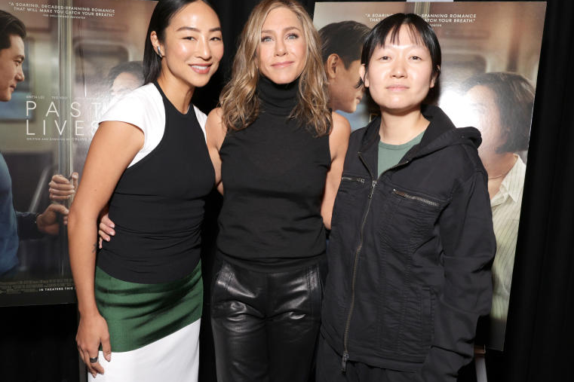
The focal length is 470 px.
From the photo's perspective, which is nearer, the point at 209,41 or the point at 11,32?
the point at 209,41

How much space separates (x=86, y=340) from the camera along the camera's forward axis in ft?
4.88

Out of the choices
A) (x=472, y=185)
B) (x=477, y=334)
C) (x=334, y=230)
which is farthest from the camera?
(x=477, y=334)

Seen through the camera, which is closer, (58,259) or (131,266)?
(131,266)

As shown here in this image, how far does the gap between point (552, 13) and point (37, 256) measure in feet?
8.62

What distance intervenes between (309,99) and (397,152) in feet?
1.30

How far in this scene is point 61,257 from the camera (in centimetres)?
214

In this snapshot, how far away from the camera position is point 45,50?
195 cm

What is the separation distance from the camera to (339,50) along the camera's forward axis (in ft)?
6.52

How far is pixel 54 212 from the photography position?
2085 mm

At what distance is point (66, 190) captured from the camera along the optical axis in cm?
208

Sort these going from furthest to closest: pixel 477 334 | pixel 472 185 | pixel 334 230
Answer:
pixel 477 334 → pixel 334 230 → pixel 472 185

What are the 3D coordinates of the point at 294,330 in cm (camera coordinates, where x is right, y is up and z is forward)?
(3, -50, 170)

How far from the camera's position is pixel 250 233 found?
1.68 metres

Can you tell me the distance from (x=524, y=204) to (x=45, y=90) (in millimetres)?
2323

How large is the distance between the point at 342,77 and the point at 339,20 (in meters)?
0.24

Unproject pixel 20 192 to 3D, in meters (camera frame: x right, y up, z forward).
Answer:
(-1.18, -0.01, 2.03)

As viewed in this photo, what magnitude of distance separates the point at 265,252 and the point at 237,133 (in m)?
0.44

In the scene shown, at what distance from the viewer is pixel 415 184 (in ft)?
4.69

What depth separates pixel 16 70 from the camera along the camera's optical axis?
1926 mm

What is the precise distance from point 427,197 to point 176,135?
0.81m

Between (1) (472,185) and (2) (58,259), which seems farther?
(2) (58,259)

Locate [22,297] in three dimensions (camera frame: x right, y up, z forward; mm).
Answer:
(-1207, -489, 2102)
